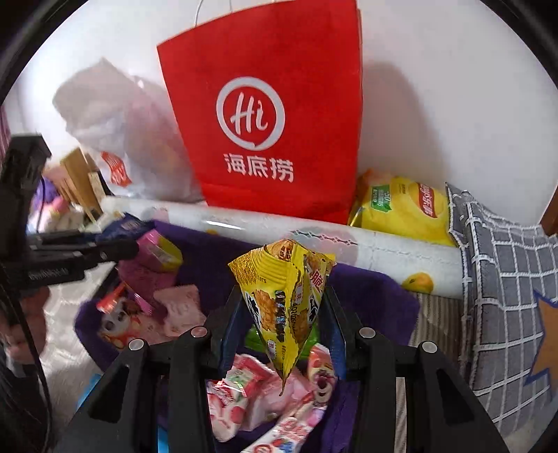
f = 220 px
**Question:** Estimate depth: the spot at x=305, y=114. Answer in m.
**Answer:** 0.172

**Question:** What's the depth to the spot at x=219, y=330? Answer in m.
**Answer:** 0.075

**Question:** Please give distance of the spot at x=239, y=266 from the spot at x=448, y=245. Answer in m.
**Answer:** 0.241

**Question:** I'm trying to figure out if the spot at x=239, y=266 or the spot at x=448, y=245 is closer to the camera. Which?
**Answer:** spot at x=239, y=266

